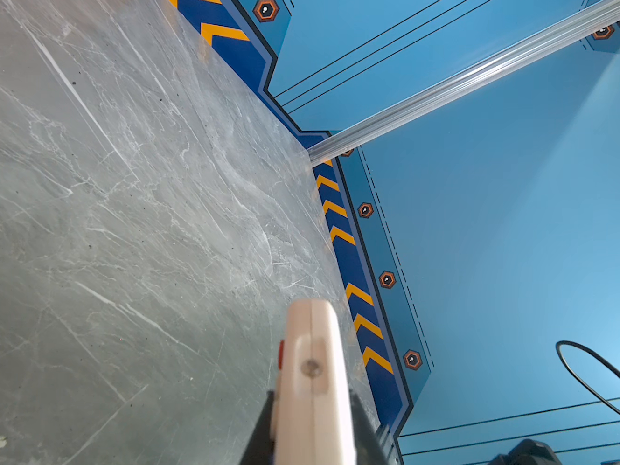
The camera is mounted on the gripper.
### Where along the depth axis is pixel column 578, row 239, counting from the camera?
[A] 286 mm
[B] 698 mm
[C] 183 mm
[D] 447 mm
[B] 698 mm

### Where along the depth axis is pixel column 341, row 175, counting from the camera?
[A] 968 mm
[B] 491 mm
[C] 249 mm
[D] 1908 mm
[A] 968 mm

### Where along the depth axis is pixel column 376, row 240, counting from the camera?
[A] 1748 mm
[B] 1247 mm
[C] 2450 mm
[D] 890 mm
[D] 890 mm

### Where along the depth axis is pixel column 480, row 238, counting from the camera?
[A] 1195 mm
[B] 783 mm
[C] 1826 mm
[D] 2788 mm
[B] 783 mm

### Where along the depth axis is pixel column 338, row 18, counting from the camera?
[A] 1129 mm
[B] 611 mm
[B] 611 mm

